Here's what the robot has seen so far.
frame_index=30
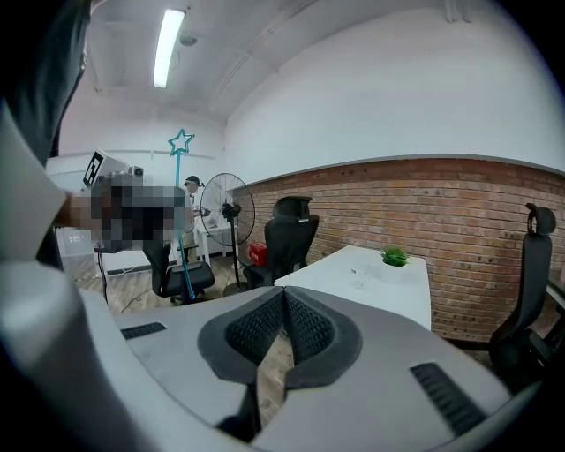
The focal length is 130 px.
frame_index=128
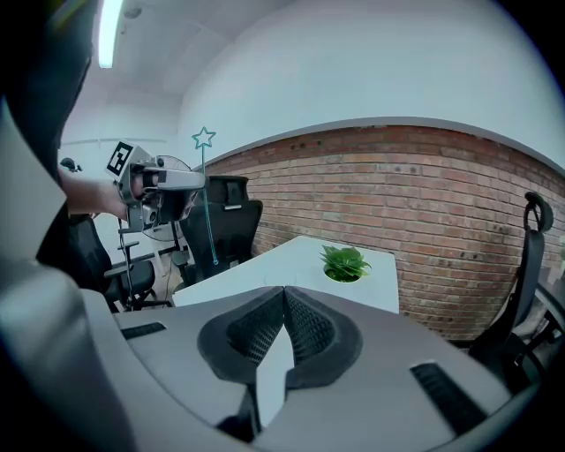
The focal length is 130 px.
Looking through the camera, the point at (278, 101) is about 0.73 metres away.
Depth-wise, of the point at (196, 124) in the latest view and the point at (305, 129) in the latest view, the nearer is the point at (305, 129) in the latest view.
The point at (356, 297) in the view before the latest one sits 0.44 metres from the camera.
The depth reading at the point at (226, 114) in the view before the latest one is 2.57 metres.
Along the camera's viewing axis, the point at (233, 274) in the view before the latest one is 2.07 metres out.
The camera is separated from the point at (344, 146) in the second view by 0.70 metres.
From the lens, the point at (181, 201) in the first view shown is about 0.16 metres away.
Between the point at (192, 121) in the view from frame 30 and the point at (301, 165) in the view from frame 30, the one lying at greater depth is the point at (192, 121) in the view from frame 30.
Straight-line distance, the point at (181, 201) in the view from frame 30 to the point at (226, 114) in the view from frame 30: 3.70 metres.
